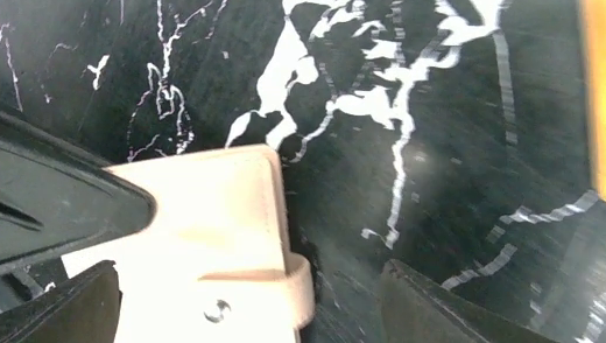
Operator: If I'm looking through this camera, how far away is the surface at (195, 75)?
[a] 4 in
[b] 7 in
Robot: b
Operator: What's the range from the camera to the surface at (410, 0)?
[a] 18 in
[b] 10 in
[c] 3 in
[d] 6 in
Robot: d
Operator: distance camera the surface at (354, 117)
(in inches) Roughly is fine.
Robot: 7 in
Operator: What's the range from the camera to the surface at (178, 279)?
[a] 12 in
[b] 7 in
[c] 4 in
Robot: b
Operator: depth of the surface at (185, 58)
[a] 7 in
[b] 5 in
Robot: a
